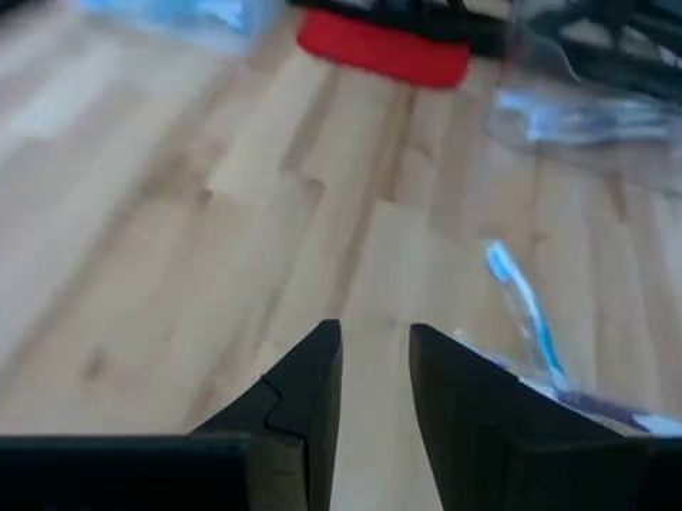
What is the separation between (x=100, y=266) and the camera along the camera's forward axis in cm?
30.1

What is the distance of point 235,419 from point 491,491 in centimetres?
3.7

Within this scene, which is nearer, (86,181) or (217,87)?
(86,181)

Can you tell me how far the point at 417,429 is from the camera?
26.9 centimetres

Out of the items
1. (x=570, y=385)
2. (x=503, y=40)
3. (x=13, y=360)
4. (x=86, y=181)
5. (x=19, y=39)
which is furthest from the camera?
(x=503, y=40)

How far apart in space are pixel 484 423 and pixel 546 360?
0.912ft

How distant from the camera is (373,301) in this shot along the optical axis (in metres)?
0.319

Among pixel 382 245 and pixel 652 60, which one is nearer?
pixel 382 245

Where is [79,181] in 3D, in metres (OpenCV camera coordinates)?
(-0.197, -0.056, 0.342)

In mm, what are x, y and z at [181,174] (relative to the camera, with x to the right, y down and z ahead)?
(-126, -64, 363)

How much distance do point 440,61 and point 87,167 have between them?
0.379m

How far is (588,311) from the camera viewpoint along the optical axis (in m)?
0.344

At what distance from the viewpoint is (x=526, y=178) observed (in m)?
0.425

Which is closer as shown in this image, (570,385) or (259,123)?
(570,385)

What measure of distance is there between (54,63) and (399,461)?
1.472 ft

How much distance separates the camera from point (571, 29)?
0.528 metres

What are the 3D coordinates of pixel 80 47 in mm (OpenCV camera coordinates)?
(-252, -201, 440)

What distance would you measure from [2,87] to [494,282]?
0.440m

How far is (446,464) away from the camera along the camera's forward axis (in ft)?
0.269

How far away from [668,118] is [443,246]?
0.347 meters

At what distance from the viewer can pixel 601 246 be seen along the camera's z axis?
0.387m

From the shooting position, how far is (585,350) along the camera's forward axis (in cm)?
32.1

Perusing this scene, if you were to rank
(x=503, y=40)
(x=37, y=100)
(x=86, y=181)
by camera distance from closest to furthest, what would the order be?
(x=86, y=181) → (x=37, y=100) → (x=503, y=40)
